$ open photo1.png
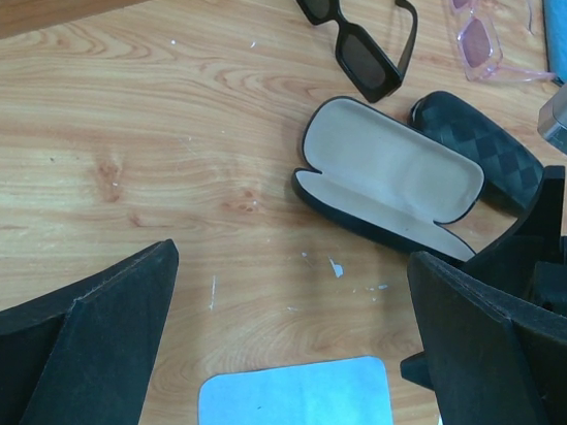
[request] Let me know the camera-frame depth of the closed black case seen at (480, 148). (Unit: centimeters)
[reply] 34.6 centimetres
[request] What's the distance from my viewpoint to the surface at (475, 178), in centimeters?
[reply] 33.4 centimetres
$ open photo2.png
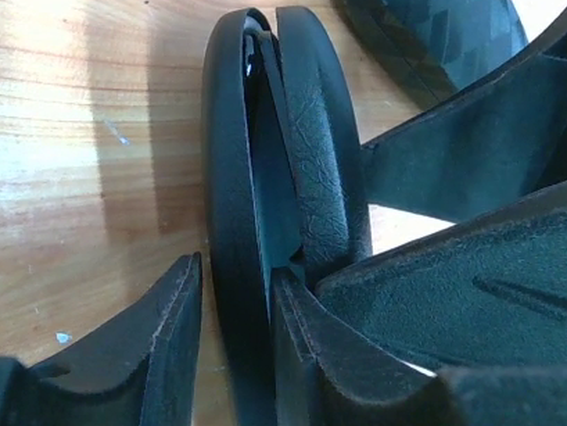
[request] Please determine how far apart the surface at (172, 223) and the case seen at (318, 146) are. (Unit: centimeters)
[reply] 5.5 centimetres
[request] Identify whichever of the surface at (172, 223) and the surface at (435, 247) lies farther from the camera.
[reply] the surface at (172, 223)
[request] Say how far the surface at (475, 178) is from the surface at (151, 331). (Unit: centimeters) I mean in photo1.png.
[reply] 29.7 centimetres
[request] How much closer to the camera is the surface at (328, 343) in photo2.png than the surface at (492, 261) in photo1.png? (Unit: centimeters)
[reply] 16.7 centimetres
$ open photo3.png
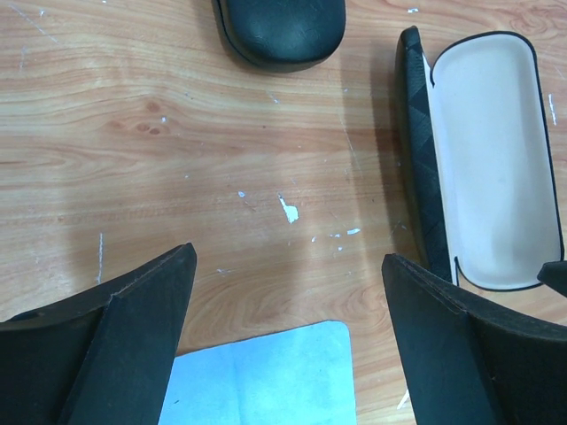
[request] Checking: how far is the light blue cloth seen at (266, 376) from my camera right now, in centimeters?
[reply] 18.1 centimetres
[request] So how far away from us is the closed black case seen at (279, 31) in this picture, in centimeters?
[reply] 15.3 centimetres
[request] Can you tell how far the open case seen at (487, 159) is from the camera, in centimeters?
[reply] 21.9 centimetres
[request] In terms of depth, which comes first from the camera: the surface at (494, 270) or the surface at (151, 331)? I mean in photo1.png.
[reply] the surface at (151, 331)
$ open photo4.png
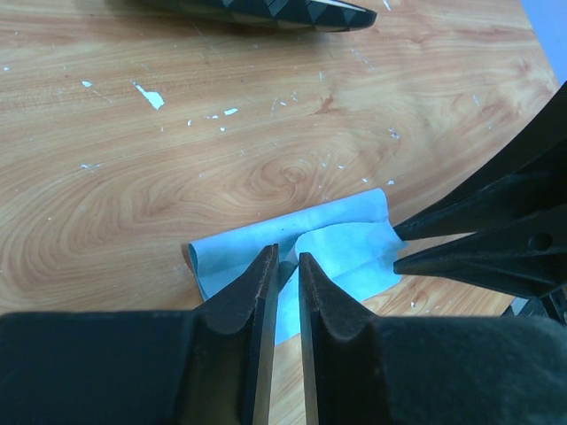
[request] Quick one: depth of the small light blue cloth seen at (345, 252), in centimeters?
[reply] 20.1 centimetres
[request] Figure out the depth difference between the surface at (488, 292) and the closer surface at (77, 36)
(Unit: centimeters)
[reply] 12.2 centimetres
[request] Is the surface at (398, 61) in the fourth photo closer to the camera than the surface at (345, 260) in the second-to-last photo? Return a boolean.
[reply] false
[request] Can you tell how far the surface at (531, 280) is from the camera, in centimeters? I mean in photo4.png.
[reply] 18.8 centimetres
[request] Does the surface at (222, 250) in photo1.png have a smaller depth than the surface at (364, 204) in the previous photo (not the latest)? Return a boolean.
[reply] false
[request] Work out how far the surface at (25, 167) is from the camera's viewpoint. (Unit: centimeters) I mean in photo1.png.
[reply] 23.7 centimetres
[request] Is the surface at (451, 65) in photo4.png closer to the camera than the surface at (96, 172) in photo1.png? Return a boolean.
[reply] false
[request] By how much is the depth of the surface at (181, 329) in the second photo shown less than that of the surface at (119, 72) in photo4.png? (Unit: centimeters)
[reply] 6.2 centimetres
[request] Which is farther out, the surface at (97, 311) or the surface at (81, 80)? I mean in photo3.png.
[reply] the surface at (81, 80)
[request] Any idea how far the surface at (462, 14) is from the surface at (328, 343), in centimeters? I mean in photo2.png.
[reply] 17.2 centimetres
